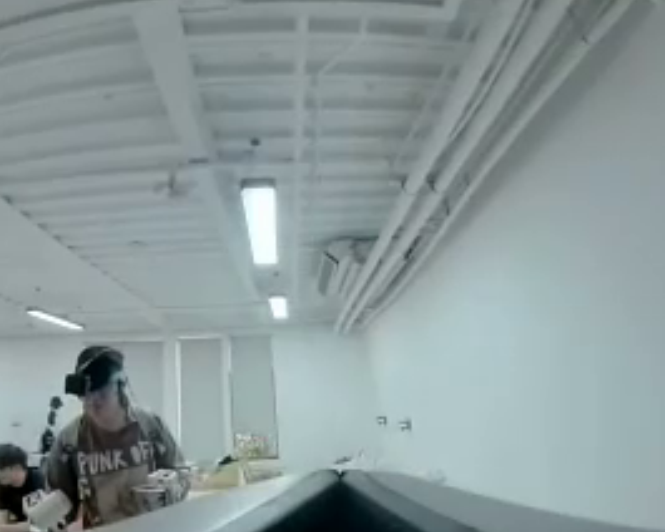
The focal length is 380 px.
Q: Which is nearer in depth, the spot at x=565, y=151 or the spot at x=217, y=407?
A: The spot at x=565, y=151.
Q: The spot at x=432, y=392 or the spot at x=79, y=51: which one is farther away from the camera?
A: The spot at x=432, y=392.
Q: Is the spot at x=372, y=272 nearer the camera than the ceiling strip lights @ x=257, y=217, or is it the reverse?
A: The ceiling strip lights @ x=257, y=217.
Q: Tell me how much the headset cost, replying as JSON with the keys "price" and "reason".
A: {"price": null, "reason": "The price can't be told from the photo."}
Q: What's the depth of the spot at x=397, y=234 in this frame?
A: 2.8 m.
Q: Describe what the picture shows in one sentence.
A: A person wearing a headset and a top with lettering stands at the lower left of a white room with exposed ceiling pipes and strip lights, with another dark-haired person partly visible at the left edge.
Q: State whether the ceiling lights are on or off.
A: Switched on
